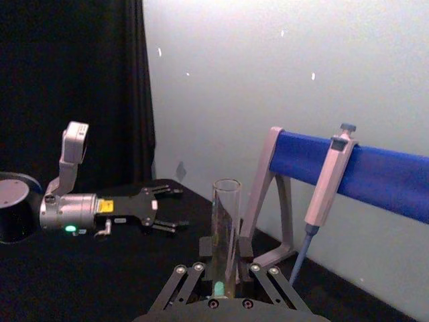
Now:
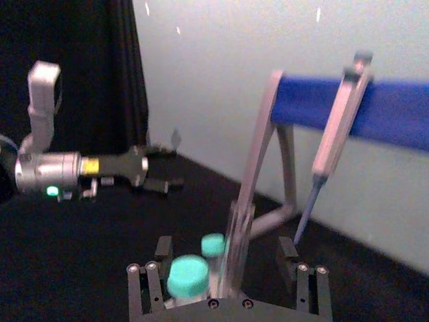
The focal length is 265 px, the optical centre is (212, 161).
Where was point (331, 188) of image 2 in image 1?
[325, 232]
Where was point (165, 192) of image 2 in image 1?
[173, 231]
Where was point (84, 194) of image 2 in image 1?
[99, 232]
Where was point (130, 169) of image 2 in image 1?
[141, 210]
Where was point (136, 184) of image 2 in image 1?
[146, 224]
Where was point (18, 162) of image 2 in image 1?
[43, 203]
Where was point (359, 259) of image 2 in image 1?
[351, 303]
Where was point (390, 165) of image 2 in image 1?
[378, 215]
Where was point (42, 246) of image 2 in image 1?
[54, 278]
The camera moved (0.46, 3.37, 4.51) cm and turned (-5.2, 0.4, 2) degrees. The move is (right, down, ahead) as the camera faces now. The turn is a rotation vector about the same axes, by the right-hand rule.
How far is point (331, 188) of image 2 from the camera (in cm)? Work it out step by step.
Match in image 1: (325, 232)
Lens distortion: small
Without the rotation = (325, 232) rotated by (5.2, -0.4, -2) degrees = (323, 203)
Parallax in y = 203 - 188 = 15 px
Pixels from centre = 203 - 161 = 42 px
Depth = (focal length * move down - pixels from centre * move ahead) / parallax = (265 * 3.37 - 42 * 4.51) / 15 = (893.05 - 189.42) / 15 = 703.63 / 15 = 46.9 cm
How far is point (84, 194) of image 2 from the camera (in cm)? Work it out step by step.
Match in image 1: (99, 232)
Lens distortion: small
Without the rotation = (99, 232) rotated by (5.2, -0.4, -2) degrees = (101, 211)
Parallax in x = 101 - 84 = 17 px
Pixels from centre = 101 - 212 = -111 px
Depth = (focal length * move right - pixels from centre * move ahead) / parallax = (265 * 0.46 - (-111) * 4.51) / 17 = (121.9 - (-500.61)) / 17 = 622.51 / 17 = 36.6 cm
